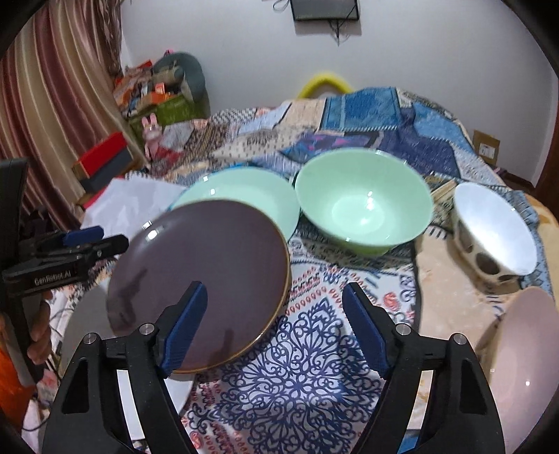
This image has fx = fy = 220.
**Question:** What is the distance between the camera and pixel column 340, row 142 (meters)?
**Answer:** Around 0.377 m.

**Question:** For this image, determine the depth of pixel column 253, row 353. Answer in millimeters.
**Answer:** Around 154 mm.

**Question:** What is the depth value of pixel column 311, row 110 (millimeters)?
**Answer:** Around 646 mm.

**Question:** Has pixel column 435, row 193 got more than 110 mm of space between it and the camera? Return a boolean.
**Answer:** True

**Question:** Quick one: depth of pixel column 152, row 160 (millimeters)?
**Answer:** Around 837 mm.

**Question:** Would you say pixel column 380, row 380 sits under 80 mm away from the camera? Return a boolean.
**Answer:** False

